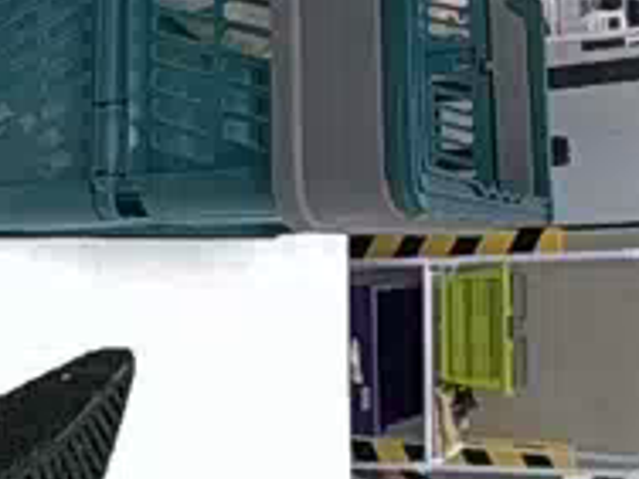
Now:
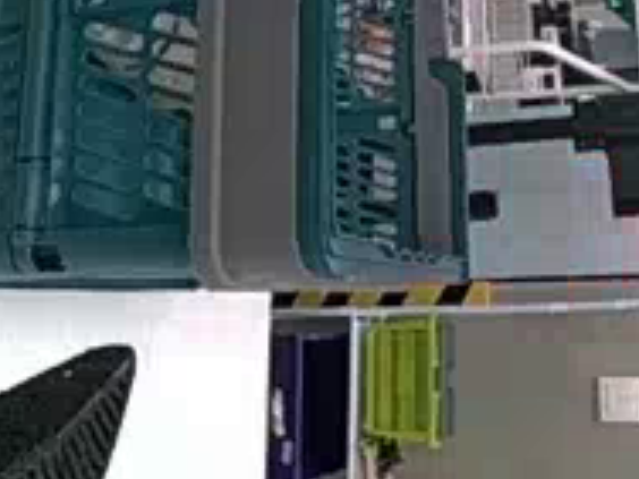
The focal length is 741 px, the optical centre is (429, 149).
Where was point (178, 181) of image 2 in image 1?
[255, 122]
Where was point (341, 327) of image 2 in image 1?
[414, 277]
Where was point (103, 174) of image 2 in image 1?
[179, 117]
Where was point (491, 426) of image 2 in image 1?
[565, 372]
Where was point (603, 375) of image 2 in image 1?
out of view
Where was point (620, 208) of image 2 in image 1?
out of view
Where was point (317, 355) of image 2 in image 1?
[391, 304]
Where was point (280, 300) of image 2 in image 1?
[355, 249]
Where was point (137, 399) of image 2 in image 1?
[223, 346]
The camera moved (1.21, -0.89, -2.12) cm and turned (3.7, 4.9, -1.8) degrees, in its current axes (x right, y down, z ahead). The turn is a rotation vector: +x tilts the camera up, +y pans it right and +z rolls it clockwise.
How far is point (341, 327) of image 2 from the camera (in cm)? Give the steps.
Same point in image 1: (414, 277)
Lens distortion: small
Corrected for the turn = (414, 277) rotated by (-3.7, -4.9, 1.8) degrees = (345, 326)
Parallax in x = 345 - 341 = 4 px, too small to triangulate
Depth ≈ 208.3 cm
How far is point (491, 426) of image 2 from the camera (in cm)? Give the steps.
Same point in image 1: (565, 372)
Lens distortion: small
Corrected for the turn = (565, 372) rotated by (-3.7, -4.9, 1.8) degrees = (495, 426)
Parallax in x = 495 - 491 = 4 px, too small to triangulate
Depth ≈ 219.6 cm
